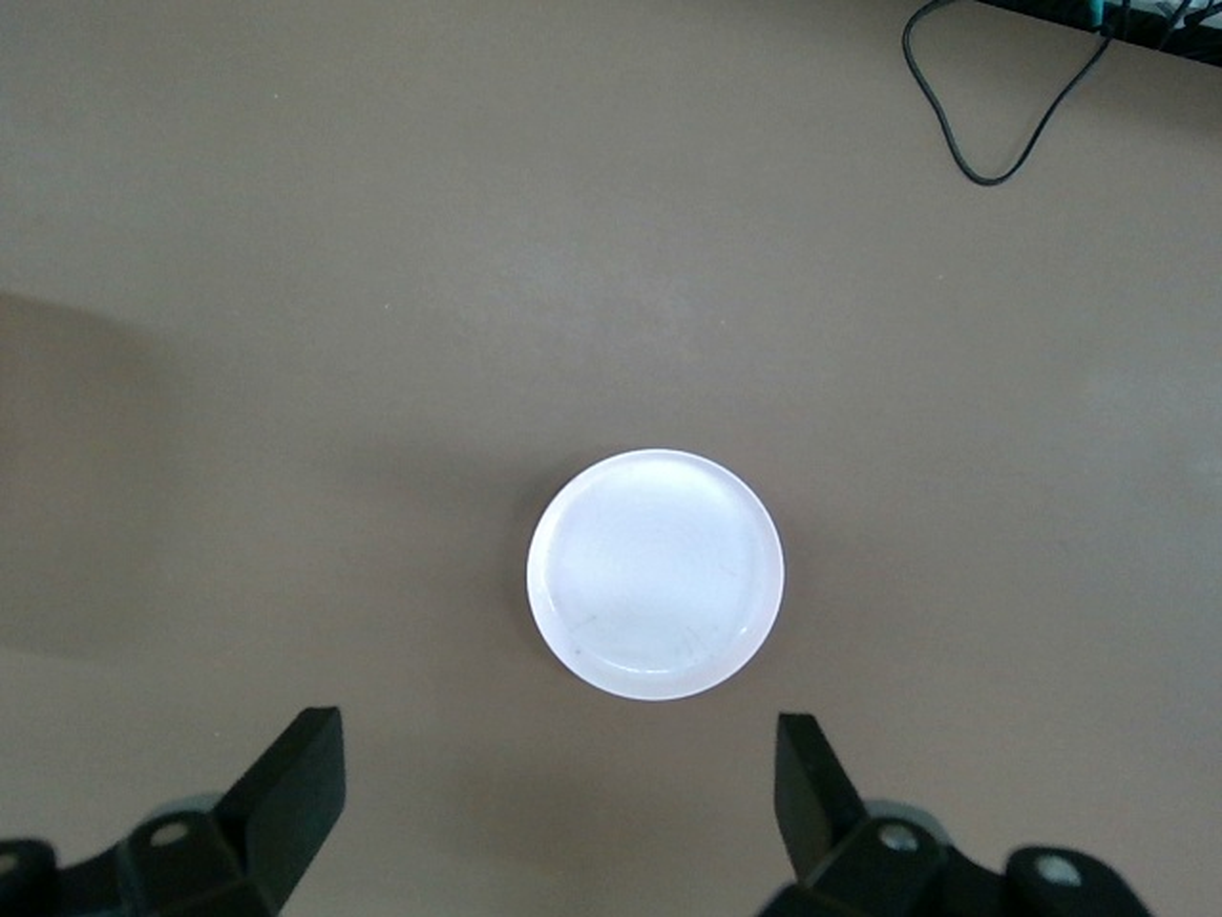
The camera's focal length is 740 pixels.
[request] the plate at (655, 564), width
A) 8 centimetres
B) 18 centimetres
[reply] B
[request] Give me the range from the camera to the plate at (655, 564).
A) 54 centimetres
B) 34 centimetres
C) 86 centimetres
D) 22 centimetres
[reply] A
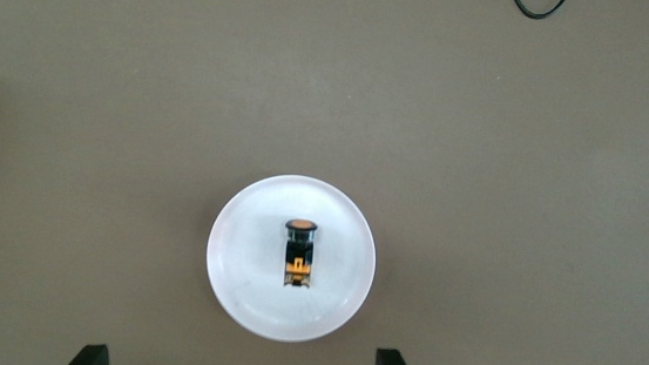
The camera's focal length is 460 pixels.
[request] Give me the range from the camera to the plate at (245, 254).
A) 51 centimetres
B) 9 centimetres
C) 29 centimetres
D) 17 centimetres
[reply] A
